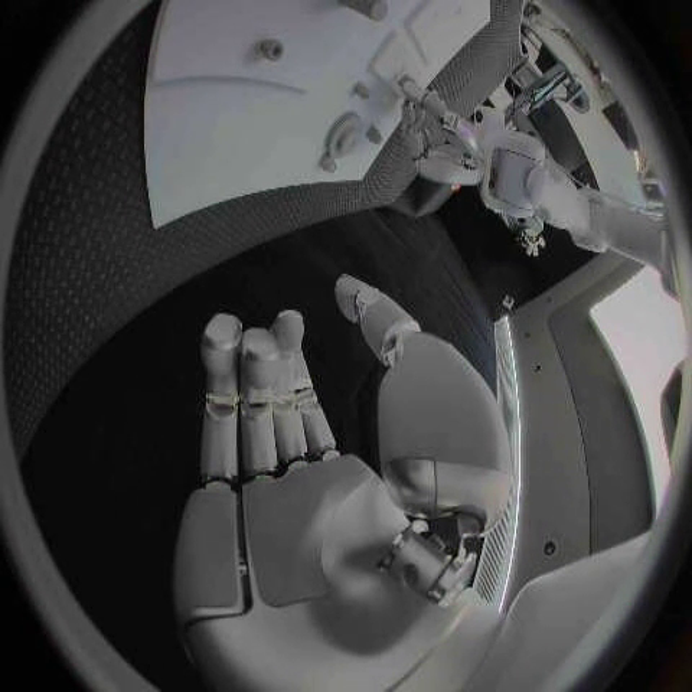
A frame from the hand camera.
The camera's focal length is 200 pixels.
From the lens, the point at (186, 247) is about 0.172 meters away.
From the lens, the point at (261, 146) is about 0.150 meters away.
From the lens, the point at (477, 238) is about 2.252 meters away.
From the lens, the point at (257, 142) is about 0.142 meters away.
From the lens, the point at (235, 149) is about 0.131 meters away.
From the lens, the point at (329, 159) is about 0.229 meters away.
